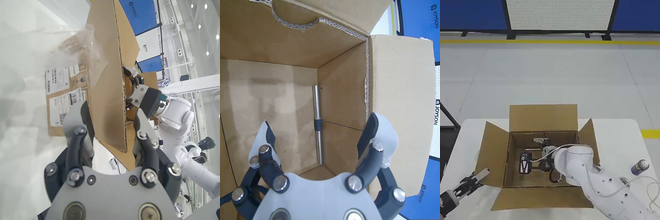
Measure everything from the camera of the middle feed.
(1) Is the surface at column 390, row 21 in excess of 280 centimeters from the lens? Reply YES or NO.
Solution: NO
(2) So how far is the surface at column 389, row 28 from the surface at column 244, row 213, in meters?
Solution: 2.488
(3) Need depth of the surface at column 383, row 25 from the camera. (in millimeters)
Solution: 1609
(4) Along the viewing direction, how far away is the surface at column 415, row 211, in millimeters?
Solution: 1747
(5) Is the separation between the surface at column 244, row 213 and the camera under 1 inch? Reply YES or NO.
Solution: NO
